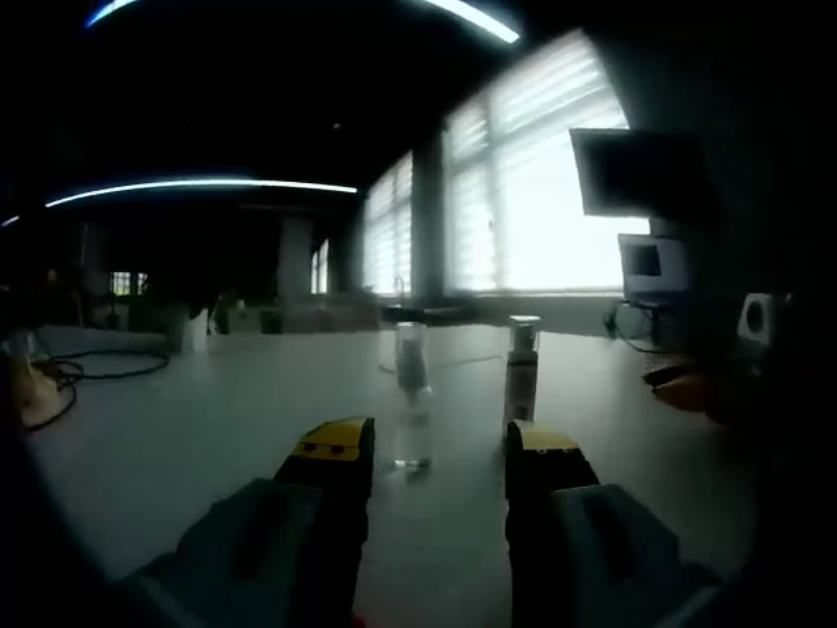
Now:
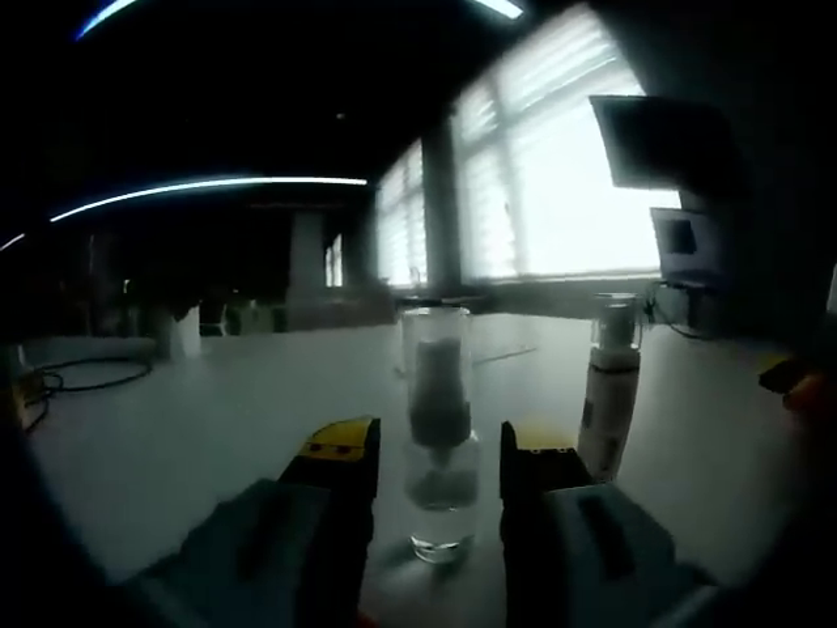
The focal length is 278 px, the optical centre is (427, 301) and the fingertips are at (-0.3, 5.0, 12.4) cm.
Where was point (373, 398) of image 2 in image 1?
[363, 402]
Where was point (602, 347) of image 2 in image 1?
[513, 349]
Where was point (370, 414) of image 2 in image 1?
[363, 414]
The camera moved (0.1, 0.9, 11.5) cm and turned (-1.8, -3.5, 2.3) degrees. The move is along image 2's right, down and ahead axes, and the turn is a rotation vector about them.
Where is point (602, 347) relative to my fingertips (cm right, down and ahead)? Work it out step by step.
Same point in image 1: (513, 349)
Lens distortion: too large to triangulate
Estimated depth ≈ 13.2 cm
Right of the camera ≈ 9.8 cm
Down from the camera ≈ 2.6 cm
Offset = (right, down, depth) - fingertips = (9.8, 2.6, 13.2) - (-0.3, 5.0, 12.4) = (10.1, -2.4, 0.8) cm
If I closed now, would that point be between the fingertips? no
